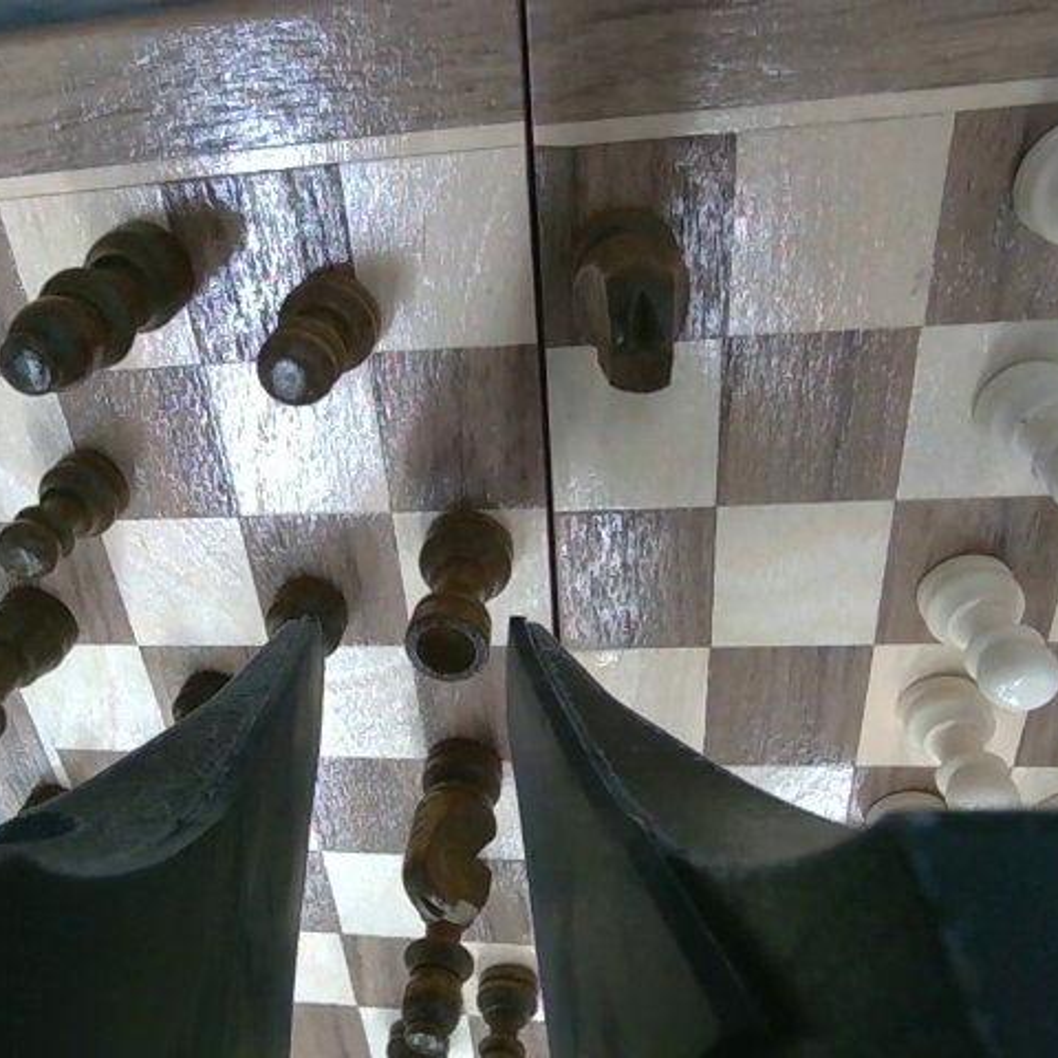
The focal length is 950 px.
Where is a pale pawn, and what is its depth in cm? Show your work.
Location: (970, 600)
Edge pixels: (950, 559), (1026, 711)
Apparent size = sqrt((1026 - 950)^2 + (711 - 559)^2) = 170 px
Actual size: about 2.8 cm
Depth = focal length * actual size / apparent size = 950 * 2.8 / 170 = 15.6 cm
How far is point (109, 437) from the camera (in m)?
0.176
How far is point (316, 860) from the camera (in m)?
0.228
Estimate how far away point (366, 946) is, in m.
0.243
